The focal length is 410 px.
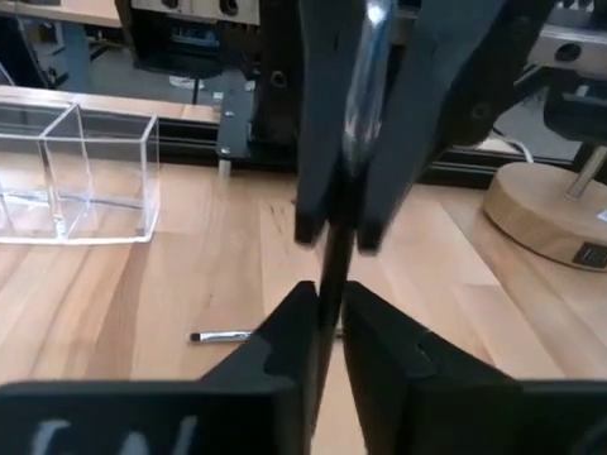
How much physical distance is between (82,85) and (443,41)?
2.075 m

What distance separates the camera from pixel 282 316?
0.082m

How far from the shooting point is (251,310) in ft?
0.832

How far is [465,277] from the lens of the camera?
1.040 feet

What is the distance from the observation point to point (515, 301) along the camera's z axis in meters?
0.301

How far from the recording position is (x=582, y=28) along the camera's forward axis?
0.110 meters

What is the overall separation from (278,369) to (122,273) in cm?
23.1

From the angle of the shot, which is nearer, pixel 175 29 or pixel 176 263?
pixel 175 29

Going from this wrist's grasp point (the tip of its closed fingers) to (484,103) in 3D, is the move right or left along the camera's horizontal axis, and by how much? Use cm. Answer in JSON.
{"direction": "right", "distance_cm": 4.2}

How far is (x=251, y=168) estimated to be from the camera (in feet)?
1.334

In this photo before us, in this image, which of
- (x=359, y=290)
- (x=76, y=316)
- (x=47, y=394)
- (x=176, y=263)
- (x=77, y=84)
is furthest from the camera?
(x=77, y=84)

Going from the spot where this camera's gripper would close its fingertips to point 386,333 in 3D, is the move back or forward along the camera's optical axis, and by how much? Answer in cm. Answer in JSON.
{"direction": "back", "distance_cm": 3.5}

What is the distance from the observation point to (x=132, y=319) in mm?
233

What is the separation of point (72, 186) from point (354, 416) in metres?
0.227

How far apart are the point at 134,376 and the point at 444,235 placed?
10.70 inches

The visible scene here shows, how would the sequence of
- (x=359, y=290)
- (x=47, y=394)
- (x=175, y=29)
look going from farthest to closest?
(x=175, y=29) → (x=359, y=290) → (x=47, y=394)

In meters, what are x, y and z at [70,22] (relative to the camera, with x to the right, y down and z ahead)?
(-0.810, -0.712, 1.394)

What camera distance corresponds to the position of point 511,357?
0.254 meters

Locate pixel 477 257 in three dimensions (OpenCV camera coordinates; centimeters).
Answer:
(14.4, 2.5, 34.3)

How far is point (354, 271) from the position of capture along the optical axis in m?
0.302

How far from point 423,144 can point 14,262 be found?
0.276 m

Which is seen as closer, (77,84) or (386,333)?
(386,333)

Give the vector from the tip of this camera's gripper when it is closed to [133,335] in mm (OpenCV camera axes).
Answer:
(-102, 40, 114)

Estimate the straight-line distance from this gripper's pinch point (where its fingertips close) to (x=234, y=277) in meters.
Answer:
0.176

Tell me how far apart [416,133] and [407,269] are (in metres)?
0.245

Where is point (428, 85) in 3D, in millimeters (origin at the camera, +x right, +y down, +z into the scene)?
(24, -28, 81)

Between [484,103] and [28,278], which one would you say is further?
[28,278]
